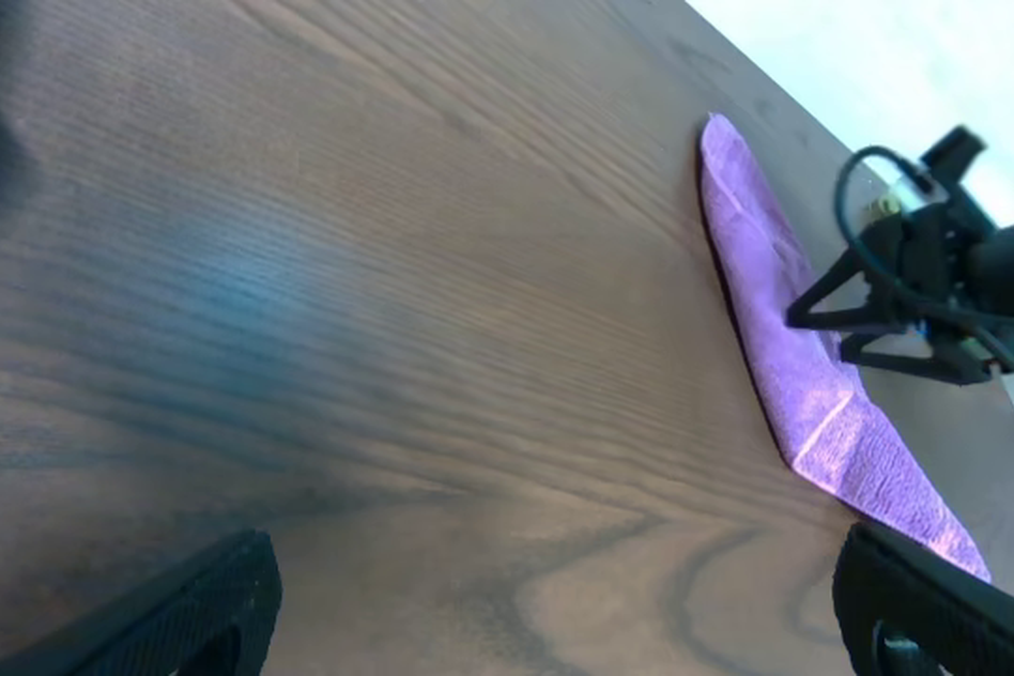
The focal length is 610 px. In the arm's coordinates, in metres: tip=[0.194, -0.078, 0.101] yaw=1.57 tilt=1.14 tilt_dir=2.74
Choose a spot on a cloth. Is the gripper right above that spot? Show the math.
Cloth: pixel (823, 414)
Where the gripper would land: (281, 616)
Error right in the image ≈ 0.303 m
Error up in the image ≈ 0.140 m
Image right, in the arm's axes = (cos(yaw), sin(yaw)) = (cos(1.57), sin(1.57)) = (0.001, 1.000)
Image up, in the arm's axes = (-sin(yaw), cos(yaw)) = (-1.000, 0.001)
Move = error right · image right + error up · image up = 0.303 · (0.001, 1.000) + 0.140 · (-1.000, 0.001) = (-0.140, 0.303) m
Target = tip + move = (0.194, -0.078) + (-0.140, 0.303) = (0.054, 0.225) m
Distance to move = √((-0.140)² + 0.303²) = 0.334 m
Lined up (within 0.02 m)? 0.334 ≥ 0.02, so no
